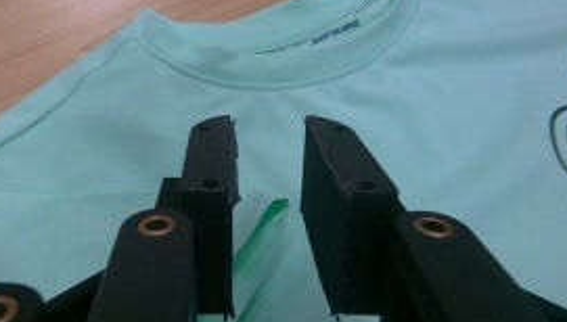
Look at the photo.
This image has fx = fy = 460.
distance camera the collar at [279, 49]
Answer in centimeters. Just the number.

17.4

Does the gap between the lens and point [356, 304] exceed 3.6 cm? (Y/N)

Y

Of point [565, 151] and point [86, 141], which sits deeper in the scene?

point [565, 151]

